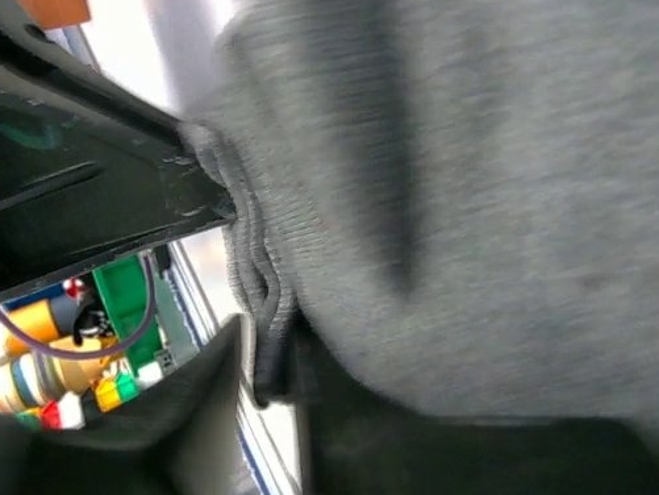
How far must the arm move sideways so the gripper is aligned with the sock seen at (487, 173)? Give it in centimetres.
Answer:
right by 3 centimetres
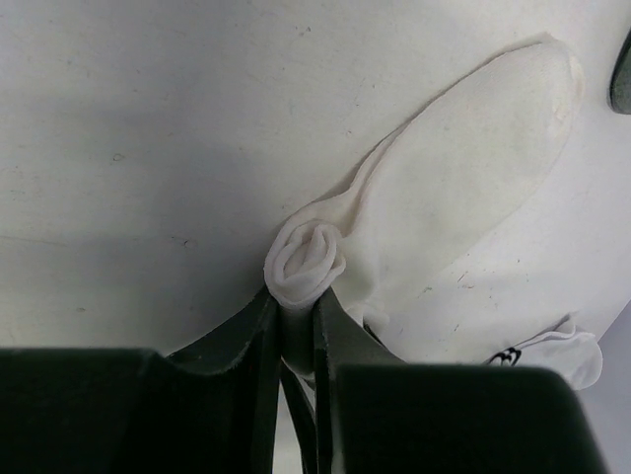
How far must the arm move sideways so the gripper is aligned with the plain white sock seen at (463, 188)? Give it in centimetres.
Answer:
right by 7 centimetres
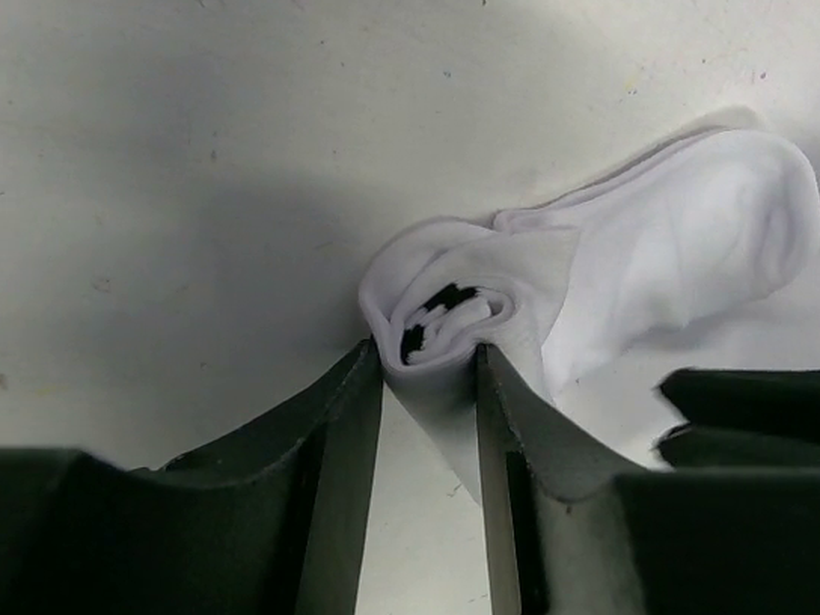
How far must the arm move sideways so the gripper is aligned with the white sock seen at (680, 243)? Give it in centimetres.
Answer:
right by 9 centimetres
